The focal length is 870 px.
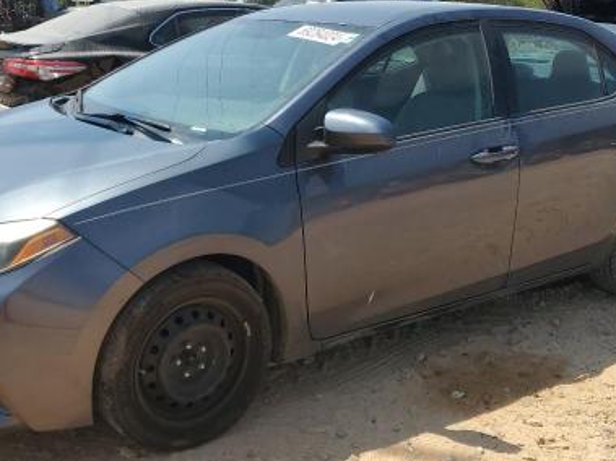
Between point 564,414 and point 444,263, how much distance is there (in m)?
0.81

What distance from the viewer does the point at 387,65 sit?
12.3 ft

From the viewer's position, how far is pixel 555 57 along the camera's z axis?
447 centimetres

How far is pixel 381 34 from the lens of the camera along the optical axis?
12.3 ft

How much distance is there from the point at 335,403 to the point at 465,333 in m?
1.06

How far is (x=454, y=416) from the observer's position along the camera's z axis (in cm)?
365

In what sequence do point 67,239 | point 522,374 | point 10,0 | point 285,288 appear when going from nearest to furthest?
point 67,239
point 285,288
point 522,374
point 10,0

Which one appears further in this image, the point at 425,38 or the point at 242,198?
the point at 425,38

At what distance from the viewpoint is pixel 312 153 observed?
338 cm

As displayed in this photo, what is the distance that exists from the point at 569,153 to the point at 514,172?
43 cm

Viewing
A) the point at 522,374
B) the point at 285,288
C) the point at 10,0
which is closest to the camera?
the point at 285,288

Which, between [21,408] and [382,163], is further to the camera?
[382,163]

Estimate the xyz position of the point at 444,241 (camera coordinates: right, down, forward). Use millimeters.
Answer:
(601, 46, 3860)

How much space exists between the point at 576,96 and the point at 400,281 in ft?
4.97

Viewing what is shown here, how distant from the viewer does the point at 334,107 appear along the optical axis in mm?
3508

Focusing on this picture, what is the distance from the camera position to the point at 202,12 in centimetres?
848

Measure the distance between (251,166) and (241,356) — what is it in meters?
0.72

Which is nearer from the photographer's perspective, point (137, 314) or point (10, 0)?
point (137, 314)

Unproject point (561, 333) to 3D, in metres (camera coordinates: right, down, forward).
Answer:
(1.32, 0.54, 4.58)

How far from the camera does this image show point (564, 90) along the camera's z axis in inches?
175

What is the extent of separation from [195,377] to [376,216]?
0.99 meters

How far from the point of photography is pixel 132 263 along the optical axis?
290 centimetres

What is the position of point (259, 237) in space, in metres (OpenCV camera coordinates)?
(-0.18, 0.03, 3.22)
